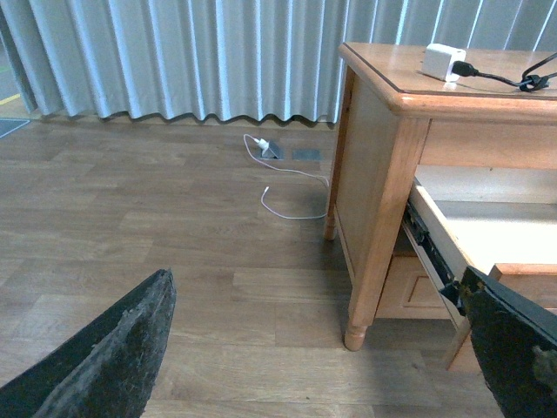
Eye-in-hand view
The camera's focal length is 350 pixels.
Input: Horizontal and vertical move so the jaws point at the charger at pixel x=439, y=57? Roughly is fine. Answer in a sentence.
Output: Depth aside, aligning with the charger at pixel x=439, y=57 needs a move of 20 centimeters to the right and 2 centimeters up.
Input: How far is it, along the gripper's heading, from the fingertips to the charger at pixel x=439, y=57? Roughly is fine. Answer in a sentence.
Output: Moving straight along its axis, the tool tip reaches the level of the charger at pixel x=439, y=57 after 39 centimeters.
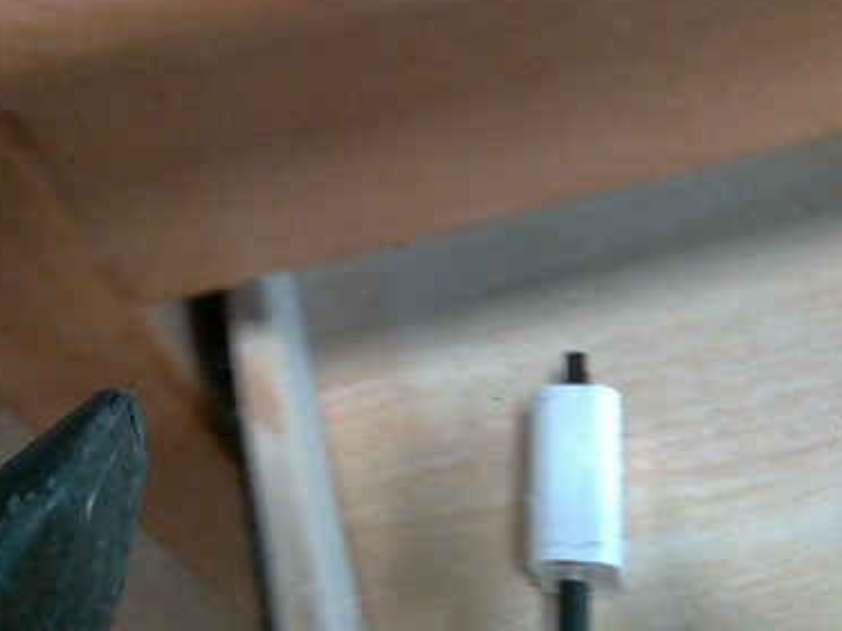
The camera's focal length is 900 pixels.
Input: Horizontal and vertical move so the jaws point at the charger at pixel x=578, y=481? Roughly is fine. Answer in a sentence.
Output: Depth aside, aligning with the charger needs a move of 3 centimeters to the right and 10 centimeters down.
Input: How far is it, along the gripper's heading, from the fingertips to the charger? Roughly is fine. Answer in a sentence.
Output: Moving straight along its axis, the tool tip reaches the level of the charger after 9 centimeters.
